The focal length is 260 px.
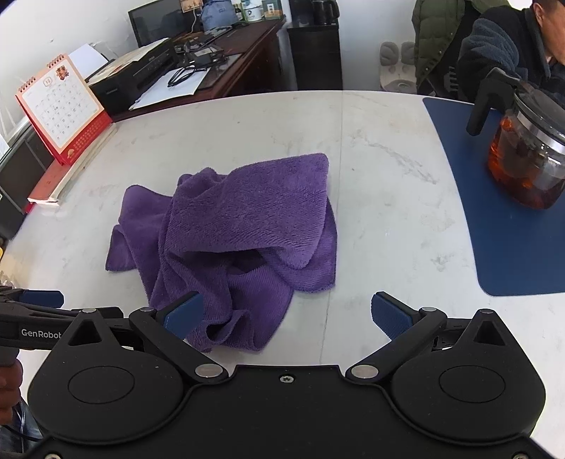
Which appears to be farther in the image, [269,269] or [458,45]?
[458,45]

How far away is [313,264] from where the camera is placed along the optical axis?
0.804 feet

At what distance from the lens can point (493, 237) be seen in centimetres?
23.2

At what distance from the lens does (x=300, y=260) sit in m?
0.235

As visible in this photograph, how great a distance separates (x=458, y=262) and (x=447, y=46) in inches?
44.45

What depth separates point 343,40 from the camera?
140.8cm

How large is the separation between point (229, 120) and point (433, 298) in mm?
428

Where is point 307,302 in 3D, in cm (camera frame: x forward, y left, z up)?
(23.4, -1.9, -6.4)

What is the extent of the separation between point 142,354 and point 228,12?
1843 mm

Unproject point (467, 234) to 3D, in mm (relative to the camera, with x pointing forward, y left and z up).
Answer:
(242, -199, -3)

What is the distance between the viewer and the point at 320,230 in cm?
24.8

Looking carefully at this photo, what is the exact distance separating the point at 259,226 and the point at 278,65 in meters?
1.688

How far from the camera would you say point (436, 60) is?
838 millimetres

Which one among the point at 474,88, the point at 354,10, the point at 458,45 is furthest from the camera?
the point at 354,10

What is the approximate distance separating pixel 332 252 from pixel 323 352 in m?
0.098

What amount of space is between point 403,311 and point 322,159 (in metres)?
0.207

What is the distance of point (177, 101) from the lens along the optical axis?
61.3 centimetres

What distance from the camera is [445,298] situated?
0.210 metres

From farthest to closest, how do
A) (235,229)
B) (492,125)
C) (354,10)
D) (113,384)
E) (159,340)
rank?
(354,10) > (492,125) > (235,229) > (159,340) > (113,384)

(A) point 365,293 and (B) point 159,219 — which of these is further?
(B) point 159,219

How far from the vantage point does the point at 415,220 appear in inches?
10.39

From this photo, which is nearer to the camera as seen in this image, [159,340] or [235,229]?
[159,340]

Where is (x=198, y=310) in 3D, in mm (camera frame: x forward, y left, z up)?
(118, 42, -38)
